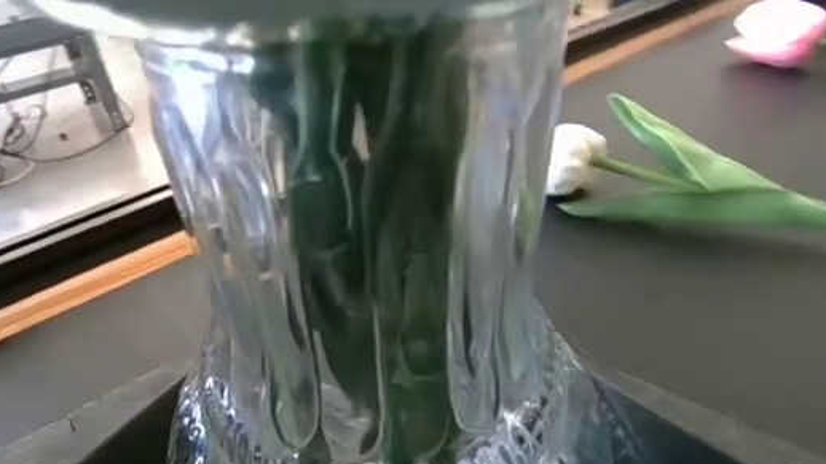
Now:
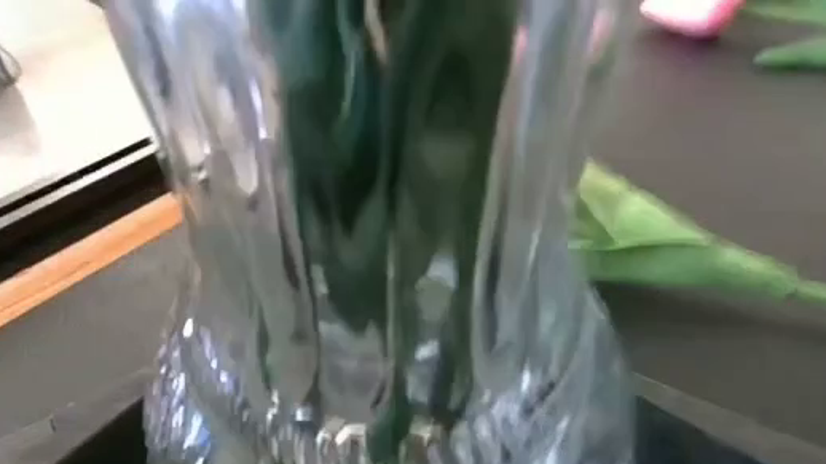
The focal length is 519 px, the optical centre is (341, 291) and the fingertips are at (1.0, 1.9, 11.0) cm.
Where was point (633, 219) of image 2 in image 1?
[720, 173]
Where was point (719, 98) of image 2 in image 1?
[797, 110]
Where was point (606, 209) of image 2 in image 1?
[697, 165]
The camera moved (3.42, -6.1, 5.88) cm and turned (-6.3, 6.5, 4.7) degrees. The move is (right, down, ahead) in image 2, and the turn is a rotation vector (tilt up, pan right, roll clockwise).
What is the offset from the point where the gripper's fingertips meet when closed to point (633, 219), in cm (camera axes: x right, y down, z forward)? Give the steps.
Same point in image 1: (720, 173)
Lens distortion: small
Without the rotation = (720, 173) rotated by (6.3, -6.5, -4.7) degrees = (635, 94)
Disparity in y = 94 - 219 = -125 px
Pixels from centre = 94 - 291 = -197 px
Depth = (focal length * move down - pixels from centre * move ahead) / disparity = (519 * (-6.1) - (-197) * 5.88) / (-125) = (-3165.9 - (-1158.36)) / (-125) = -2007.54 / (-125) = 16.1 cm
Right of the camera ~ 9.2 cm
Down from the camera ~ -2.3 cm
Offset = (right, down, depth) - fingertips = (9.2, -2.3, 16.1) - (1.0, 1.9, 11.0) = (8.2, -4.2, 5.1) cm
Between the fingers? no
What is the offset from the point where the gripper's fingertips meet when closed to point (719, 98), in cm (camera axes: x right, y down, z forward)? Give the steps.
Same point in image 1: (797, 110)
Lens distortion: small
Without the rotation = (797, 110) rotated by (6.3, -6.5, -4.7) degrees = (702, 29)
Disparity in y = 29 - 98 = -69 px
Pixels from centre = 29 - 291 = -262 px
Depth = (focal length * move down - pixels from centre * move ahead) / disparity = (519 * (-6.1) - (-262) * 5.88) / (-69) = (-3165.9 - (-1540.56)) / (-69) = -1625.34 / (-69) = 23.6 cm
Right of the camera ~ 17.5 cm
Down from the camera ~ -8.9 cm
Offset = (right, down, depth) - fingertips = (17.5, -8.9, 23.6) - (1.0, 1.9, 11.0) = (16.5, -10.8, 12.6) cm
Between the fingers? no
